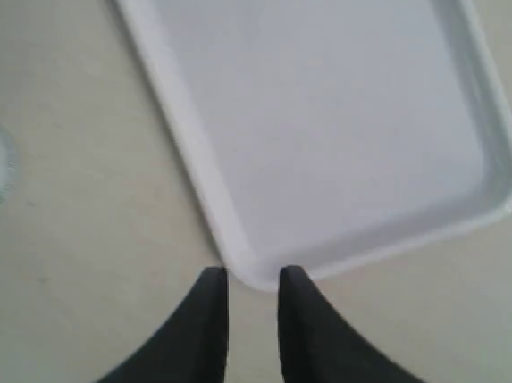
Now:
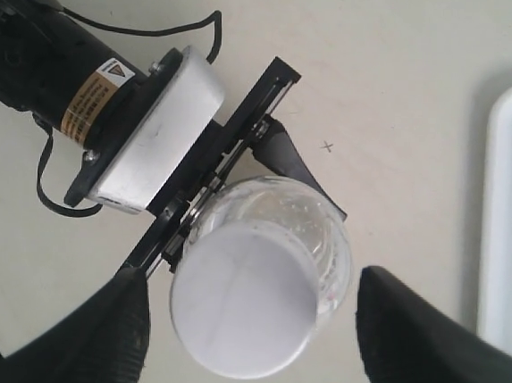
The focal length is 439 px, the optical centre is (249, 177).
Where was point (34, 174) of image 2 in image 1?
out of view
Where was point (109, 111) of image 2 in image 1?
out of view
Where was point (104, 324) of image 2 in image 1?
on the gripper
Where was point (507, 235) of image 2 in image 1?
[192, 76]
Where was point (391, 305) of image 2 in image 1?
on the gripper
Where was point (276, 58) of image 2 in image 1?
out of view
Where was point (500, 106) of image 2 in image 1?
out of view
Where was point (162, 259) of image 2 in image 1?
out of view
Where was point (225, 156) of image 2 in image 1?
out of view
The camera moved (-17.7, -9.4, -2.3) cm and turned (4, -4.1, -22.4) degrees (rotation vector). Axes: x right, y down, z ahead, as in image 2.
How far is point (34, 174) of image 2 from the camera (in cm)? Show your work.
Match in image 1: out of view, so can't triangulate
Depth: about 37.2 cm
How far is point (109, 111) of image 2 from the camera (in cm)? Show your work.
Match in image 1: out of view, so can't triangulate
Depth: about 23.4 cm
